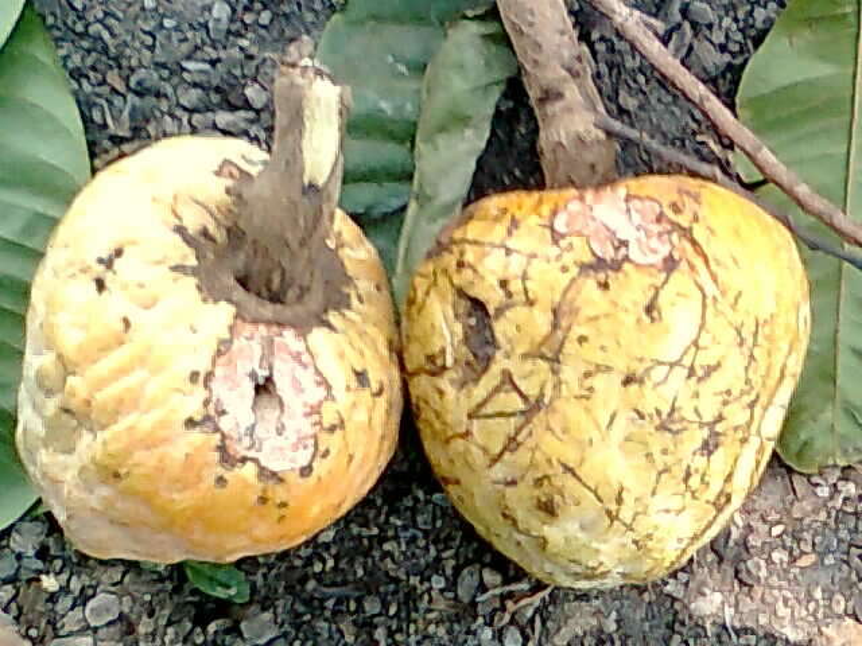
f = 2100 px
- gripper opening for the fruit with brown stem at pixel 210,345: 7.9 centimetres
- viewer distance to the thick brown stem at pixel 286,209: 43.2 centimetres
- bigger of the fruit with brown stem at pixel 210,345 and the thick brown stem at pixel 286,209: The fruit with brown stem
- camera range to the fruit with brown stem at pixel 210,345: 42.1 centimetres
